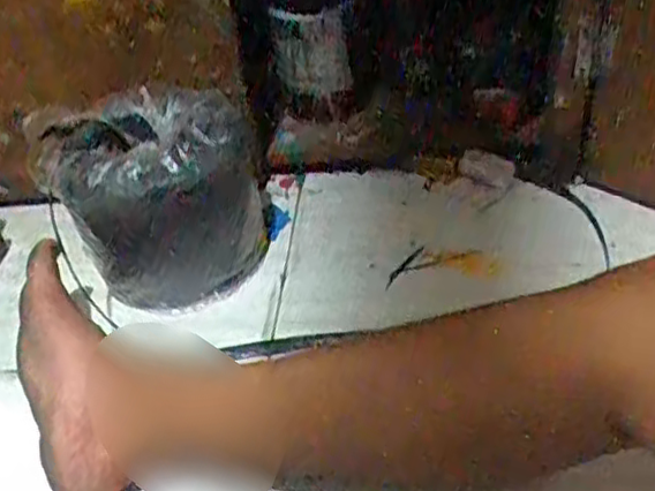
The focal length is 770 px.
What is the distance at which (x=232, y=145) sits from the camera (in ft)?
2.522

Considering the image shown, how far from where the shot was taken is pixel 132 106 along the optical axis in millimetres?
763

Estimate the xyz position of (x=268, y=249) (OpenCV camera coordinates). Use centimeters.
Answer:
(-6.3, 0.4, 81.5)

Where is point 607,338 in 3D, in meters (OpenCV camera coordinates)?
(0.187, 0.062, 0.517)

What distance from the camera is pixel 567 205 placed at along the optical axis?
792 mm

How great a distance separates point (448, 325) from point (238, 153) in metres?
0.317

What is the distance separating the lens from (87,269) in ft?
2.535

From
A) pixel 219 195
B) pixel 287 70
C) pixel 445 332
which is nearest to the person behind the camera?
pixel 445 332

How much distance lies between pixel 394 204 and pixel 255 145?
0.164m

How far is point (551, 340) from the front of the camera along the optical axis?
53.0cm

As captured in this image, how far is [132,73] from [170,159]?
13.0 cm

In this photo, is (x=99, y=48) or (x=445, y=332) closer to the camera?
(x=445, y=332)

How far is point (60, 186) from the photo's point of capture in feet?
2.347

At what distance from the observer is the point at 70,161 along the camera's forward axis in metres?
0.696

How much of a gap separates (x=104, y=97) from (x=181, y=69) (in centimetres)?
9.6

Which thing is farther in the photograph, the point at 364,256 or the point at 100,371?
the point at 364,256

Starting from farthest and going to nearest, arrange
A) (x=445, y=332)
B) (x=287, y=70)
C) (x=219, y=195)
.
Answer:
(x=287, y=70) > (x=219, y=195) > (x=445, y=332)

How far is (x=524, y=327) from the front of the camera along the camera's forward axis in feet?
1.738

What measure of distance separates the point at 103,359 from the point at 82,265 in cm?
17.2

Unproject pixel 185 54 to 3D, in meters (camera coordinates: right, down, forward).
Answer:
(-0.135, -0.181, 0.733)

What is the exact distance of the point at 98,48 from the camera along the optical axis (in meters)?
0.764

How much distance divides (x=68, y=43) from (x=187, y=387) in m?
0.390

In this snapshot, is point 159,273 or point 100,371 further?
point 159,273
